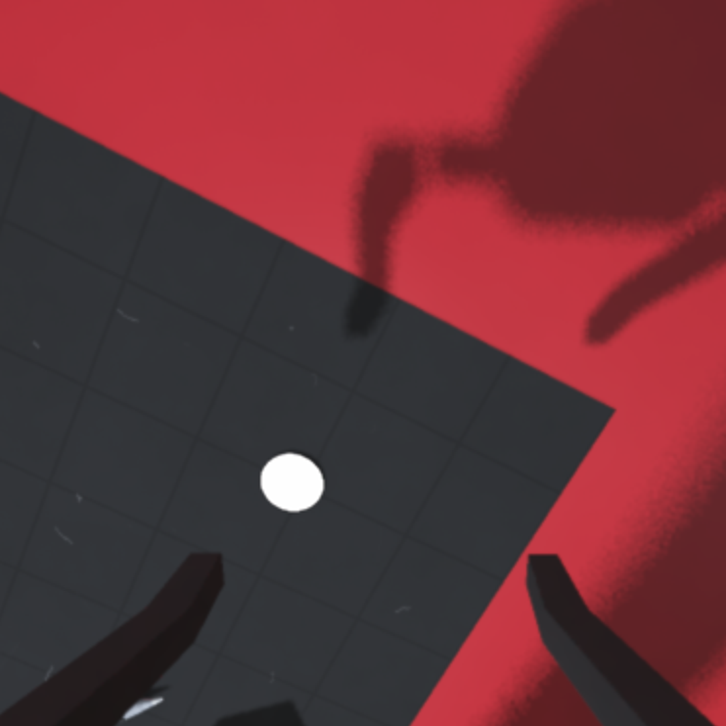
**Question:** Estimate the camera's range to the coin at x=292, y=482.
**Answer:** About 8.8 in.

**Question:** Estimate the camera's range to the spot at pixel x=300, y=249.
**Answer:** About 7.8 in.

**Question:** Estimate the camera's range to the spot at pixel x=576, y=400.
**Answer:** About 7.8 in.

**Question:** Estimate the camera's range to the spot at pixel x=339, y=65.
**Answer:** About 7.1 in.

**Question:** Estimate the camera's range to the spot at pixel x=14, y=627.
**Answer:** About 10.3 in.

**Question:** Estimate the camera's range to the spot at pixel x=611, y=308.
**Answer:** About 7.4 in.

